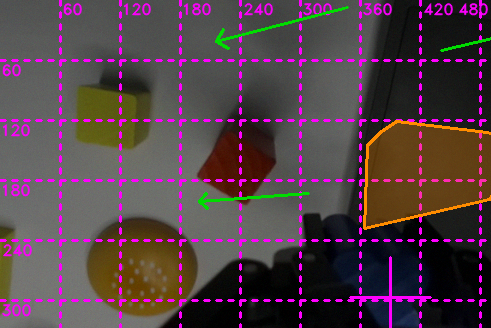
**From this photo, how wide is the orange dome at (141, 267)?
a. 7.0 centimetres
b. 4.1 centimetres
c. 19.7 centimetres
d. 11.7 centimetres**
a

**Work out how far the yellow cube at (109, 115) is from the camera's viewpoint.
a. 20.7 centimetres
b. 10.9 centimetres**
a

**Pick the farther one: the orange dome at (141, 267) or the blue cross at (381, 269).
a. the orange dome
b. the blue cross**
a

